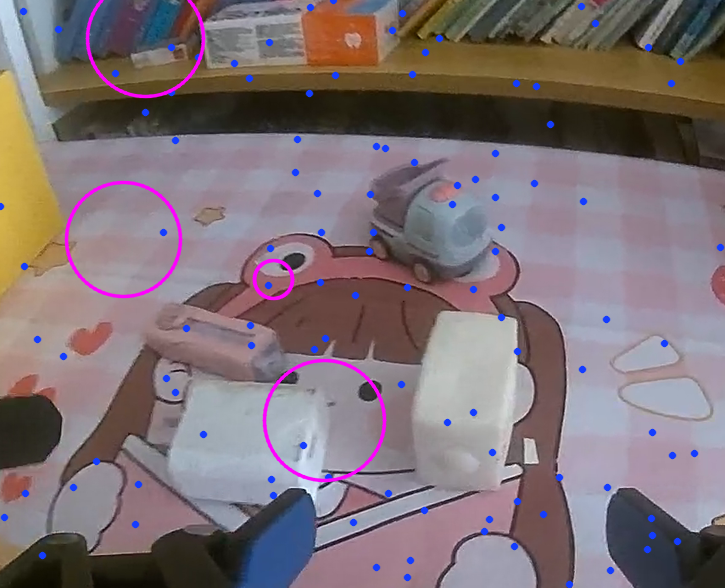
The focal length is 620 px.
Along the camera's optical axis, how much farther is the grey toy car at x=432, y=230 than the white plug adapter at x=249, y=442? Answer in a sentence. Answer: With the white plug adapter at x=249, y=442 set to zero depth, the grey toy car at x=432, y=230 sits at 7.5 cm.
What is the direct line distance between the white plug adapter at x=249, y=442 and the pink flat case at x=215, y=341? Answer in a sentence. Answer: The white plug adapter at x=249, y=442 and the pink flat case at x=215, y=341 sit about 7.2 cm from each other.
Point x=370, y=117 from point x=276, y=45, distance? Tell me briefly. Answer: Going straight from point x=370, y=117 to point x=276, y=45 covers 14.5 cm.
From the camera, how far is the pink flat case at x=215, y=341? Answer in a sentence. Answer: The image puts the pink flat case at x=215, y=341 at a depth of 27.4 cm.
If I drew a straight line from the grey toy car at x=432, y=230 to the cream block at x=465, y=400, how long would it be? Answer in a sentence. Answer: The distance of the grey toy car at x=432, y=230 from the cream block at x=465, y=400 is about 11.1 cm.
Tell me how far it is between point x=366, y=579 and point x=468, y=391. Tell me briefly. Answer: The estimated distance from point x=468, y=391 to point x=366, y=579 is 7.2 cm.
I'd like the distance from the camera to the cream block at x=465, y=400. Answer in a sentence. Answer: The image puts the cream block at x=465, y=400 at a depth of 19.8 cm.
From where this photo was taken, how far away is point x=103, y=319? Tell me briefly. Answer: Measured from the camera, point x=103, y=319 is 31.9 cm away.
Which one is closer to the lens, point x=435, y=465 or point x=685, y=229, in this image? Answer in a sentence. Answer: Comparing point x=435, y=465 and point x=685, y=229, the smaller distance from the camera belongs to point x=435, y=465.
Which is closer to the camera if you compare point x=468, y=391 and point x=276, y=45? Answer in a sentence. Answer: In the depth comparison of point x=468, y=391 and point x=276, y=45, the closer one is point x=468, y=391.
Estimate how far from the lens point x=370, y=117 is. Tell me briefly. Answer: The distance from the camera to point x=370, y=117 is 57.0 cm.
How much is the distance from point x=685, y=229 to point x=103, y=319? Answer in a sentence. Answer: Measured in 3D, the distance from point x=685, y=229 to point x=103, y=319 is 31.9 cm.
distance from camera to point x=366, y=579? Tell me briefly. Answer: Point x=366, y=579 appears at a camera distance of 19.6 cm.
